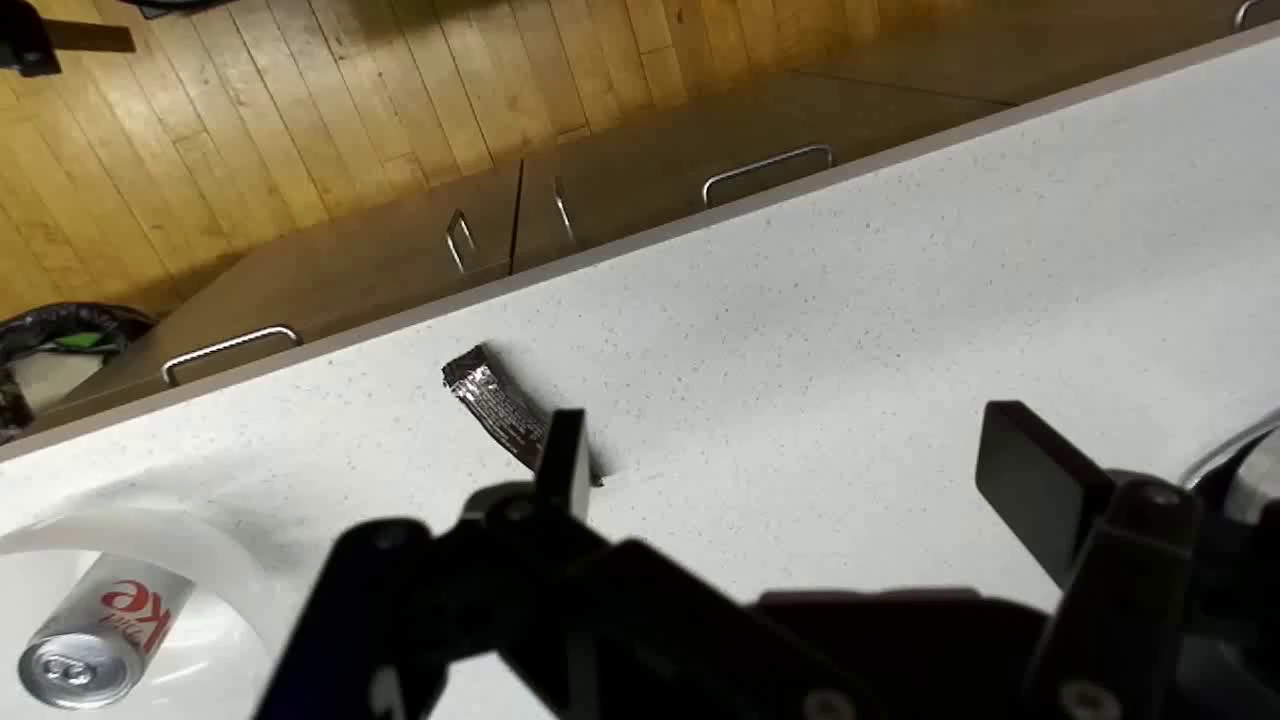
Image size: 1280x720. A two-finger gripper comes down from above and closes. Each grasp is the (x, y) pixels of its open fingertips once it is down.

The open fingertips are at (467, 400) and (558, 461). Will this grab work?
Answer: No

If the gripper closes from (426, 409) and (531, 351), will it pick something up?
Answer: Yes

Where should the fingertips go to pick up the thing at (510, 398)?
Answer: [[467, 419], [528, 378]]

